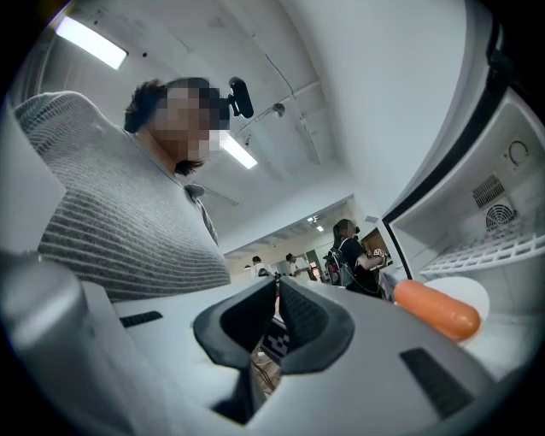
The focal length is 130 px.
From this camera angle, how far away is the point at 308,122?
171.5 centimetres

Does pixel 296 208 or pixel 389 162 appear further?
pixel 296 208

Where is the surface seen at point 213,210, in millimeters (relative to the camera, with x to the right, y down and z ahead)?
(-1645, -200, 3445)

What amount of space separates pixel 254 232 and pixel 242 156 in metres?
1.872

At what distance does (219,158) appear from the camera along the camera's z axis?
205.4 centimetres

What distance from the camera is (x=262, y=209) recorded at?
3.088 meters

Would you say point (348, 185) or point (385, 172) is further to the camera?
point (348, 185)

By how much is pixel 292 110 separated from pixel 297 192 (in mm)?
1607

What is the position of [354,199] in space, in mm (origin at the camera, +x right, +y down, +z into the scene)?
(1611, -354, 2253)

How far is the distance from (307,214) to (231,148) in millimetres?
1868

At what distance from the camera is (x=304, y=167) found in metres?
2.766

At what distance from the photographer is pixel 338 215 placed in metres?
3.768

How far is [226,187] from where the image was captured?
2781mm

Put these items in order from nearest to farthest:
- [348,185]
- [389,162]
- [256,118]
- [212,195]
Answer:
[389,162] < [256,118] < [348,185] < [212,195]

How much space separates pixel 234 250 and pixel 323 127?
3355 mm

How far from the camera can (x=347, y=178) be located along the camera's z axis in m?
2.342

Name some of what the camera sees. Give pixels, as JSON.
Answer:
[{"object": "carrot", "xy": [435, 311]}]

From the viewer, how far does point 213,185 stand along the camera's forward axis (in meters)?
2.601
